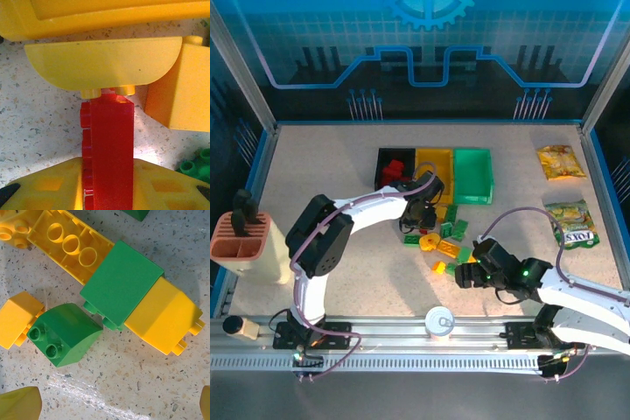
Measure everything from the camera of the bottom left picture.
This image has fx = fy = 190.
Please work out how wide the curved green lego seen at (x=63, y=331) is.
approximately 40 mm
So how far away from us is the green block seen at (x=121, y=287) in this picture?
approximately 102 mm
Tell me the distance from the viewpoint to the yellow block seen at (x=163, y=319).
approximately 98 mm
